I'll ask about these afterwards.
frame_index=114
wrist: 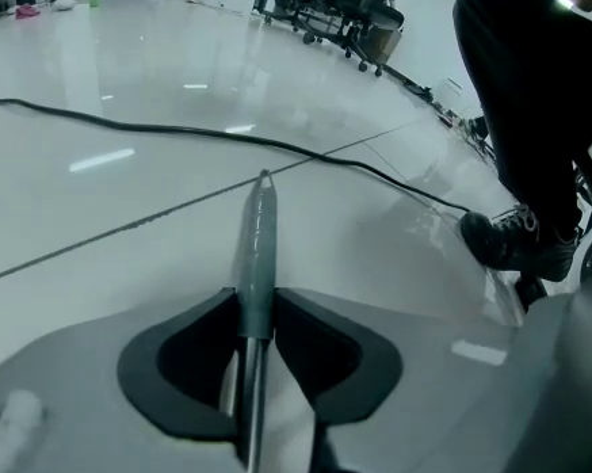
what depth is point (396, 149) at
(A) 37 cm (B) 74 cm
A
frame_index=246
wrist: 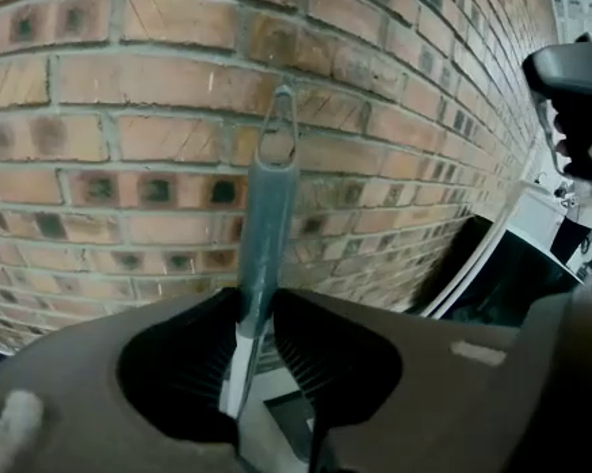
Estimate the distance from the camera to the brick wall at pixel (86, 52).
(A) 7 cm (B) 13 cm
A
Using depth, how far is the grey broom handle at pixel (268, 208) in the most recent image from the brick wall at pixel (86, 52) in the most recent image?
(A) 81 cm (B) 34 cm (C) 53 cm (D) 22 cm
D
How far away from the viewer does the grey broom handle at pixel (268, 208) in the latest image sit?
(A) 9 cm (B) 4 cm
A
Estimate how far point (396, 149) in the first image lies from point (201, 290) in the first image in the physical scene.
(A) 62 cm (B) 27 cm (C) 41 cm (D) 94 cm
C
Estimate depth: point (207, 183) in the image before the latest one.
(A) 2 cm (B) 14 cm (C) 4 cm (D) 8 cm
B
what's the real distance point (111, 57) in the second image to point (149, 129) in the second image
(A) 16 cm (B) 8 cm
B
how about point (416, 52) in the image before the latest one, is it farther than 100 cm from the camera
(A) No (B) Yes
B
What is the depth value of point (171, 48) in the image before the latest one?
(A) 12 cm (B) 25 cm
B
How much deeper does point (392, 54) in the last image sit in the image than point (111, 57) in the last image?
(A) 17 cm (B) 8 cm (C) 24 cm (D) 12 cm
D
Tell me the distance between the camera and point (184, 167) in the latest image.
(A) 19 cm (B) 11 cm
A
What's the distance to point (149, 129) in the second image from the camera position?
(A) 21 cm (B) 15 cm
B
